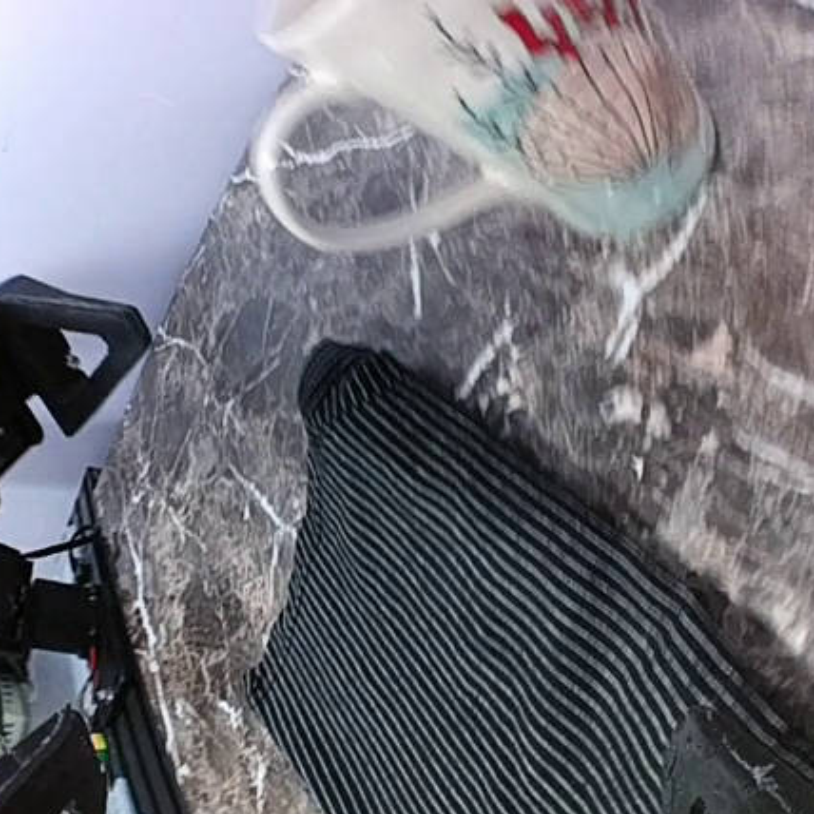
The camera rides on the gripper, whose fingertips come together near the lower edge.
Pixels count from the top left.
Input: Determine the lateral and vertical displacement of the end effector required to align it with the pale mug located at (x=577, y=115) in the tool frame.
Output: Move 5.5 cm right and 10.5 cm up.
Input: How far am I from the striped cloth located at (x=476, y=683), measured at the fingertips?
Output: 12.6 cm from the fingertips.
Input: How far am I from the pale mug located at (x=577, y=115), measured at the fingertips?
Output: 17.3 cm from the fingertips.
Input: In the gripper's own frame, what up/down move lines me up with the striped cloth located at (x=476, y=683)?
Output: Move 7.4 cm down.
